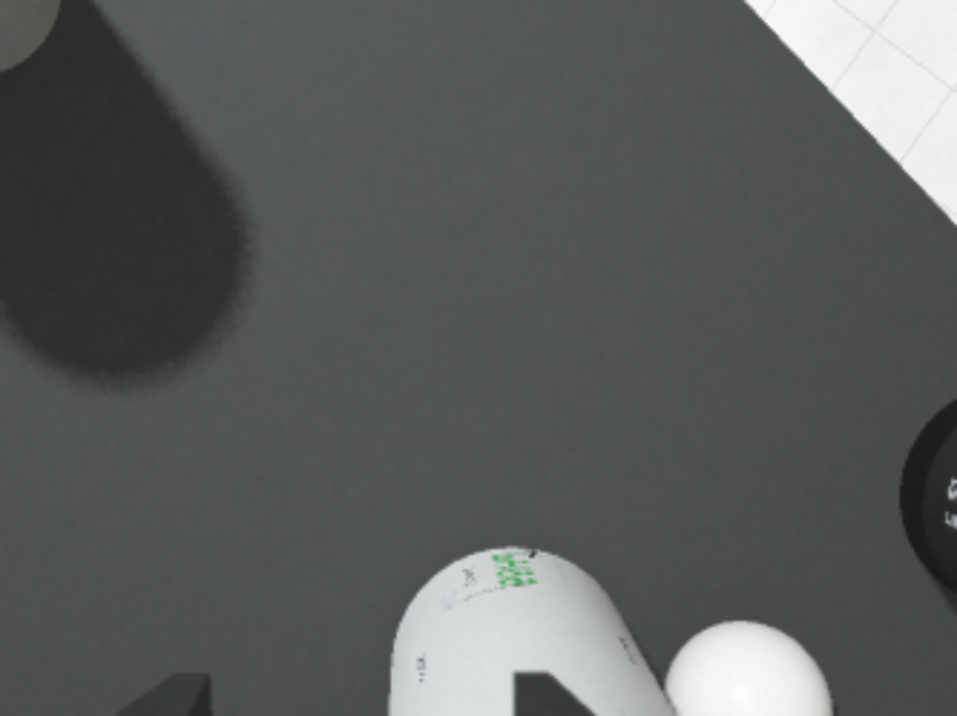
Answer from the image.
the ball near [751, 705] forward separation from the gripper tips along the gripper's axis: 12.6 cm
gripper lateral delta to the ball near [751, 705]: Right 8.7 cm
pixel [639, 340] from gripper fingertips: 18.6 cm
